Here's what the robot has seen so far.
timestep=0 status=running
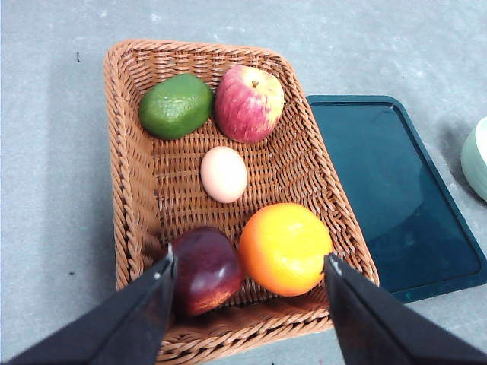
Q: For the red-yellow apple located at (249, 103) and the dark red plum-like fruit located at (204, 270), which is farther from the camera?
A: Ranking the red-yellow apple located at (249, 103) and the dark red plum-like fruit located at (204, 270) by depth, the farther comes out as the red-yellow apple.
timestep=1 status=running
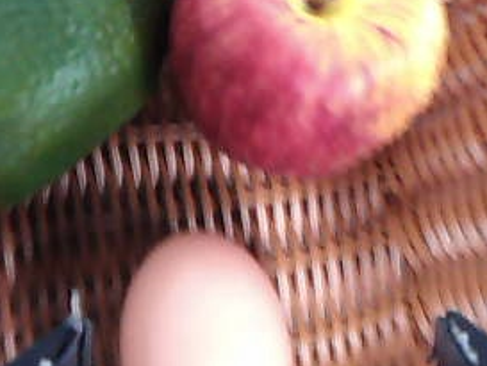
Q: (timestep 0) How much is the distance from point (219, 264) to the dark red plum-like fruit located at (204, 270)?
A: From point (219, 264) to the dark red plum-like fruit located at (204, 270) it is 12 mm.
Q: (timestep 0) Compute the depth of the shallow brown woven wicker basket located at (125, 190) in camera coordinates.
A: In camera coordinates, the shallow brown woven wicker basket located at (125, 190) has a depth of 264 mm.
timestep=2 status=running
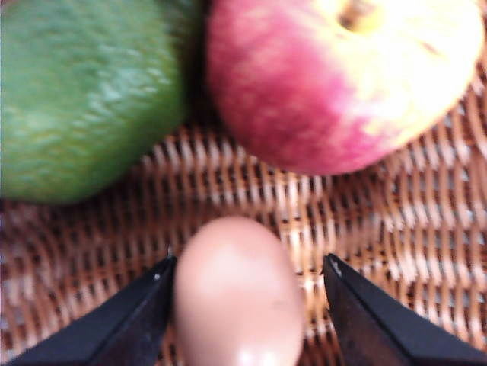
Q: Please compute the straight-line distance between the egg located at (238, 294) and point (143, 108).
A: The real-world distance between the egg located at (238, 294) and point (143, 108) is approximately 58 mm.
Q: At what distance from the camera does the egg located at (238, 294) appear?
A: The range from the camera to the egg located at (238, 294) is 101 mm.
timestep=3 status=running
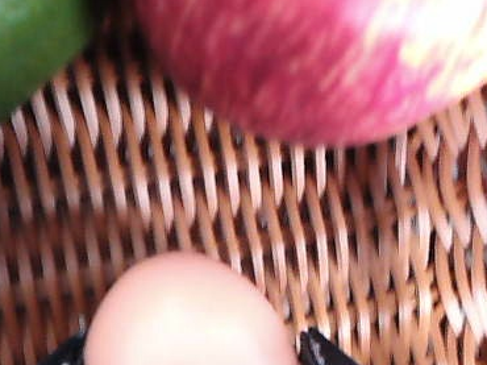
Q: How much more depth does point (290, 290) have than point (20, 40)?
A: Measured from the camera, point (290, 290) sits behind point (20, 40) by 50 mm.
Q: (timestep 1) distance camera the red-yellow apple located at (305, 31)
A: Judging by eye, the red-yellow apple located at (305, 31) is 183 mm from the camera.
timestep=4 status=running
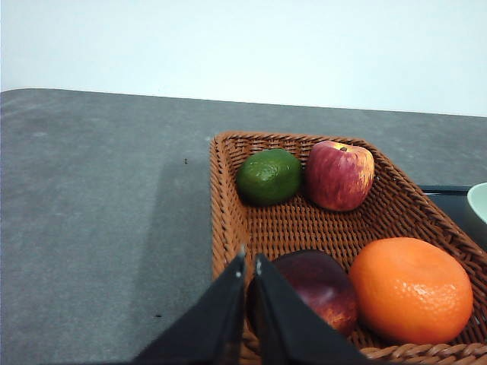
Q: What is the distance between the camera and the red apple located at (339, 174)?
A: The depth of the red apple located at (339, 174) is 340 mm.
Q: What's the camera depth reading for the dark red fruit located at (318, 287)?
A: The depth of the dark red fruit located at (318, 287) is 203 mm.
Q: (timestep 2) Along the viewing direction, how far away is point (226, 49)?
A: The range from the camera to point (226, 49) is 79 mm.
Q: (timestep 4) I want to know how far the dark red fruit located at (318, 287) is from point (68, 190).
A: Taking depth into account, the dark red fruit located at (318, 287) and point (68, 190) are 307 mm apart.
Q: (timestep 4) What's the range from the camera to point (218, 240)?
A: From where the picture was taken, point (218, 240) is about 235 mm away.
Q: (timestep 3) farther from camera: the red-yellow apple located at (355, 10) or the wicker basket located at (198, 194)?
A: Between the red-yellow apple located at (355, 10) and the wicker basket located at (198, 194), the one lying at greater depth is the wicker basket.
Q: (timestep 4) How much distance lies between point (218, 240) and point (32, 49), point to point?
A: A string stretched from point (218, 240) to point (32, 49) would measure 617 mm.
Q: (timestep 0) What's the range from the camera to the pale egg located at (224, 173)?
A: The pale egg located at (224, 173) lies at roughly 316 mm from the camera.
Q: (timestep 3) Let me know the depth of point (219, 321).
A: The depth of point (219, 321) is 100 mm.
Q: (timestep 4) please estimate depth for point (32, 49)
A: The distance from the camera to point (32, 49) is 632 mm.
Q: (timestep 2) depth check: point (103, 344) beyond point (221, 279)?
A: No
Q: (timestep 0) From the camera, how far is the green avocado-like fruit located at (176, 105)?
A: The range from the camera to the green avocado-like fruit located at (176, 105) is 323 mm.
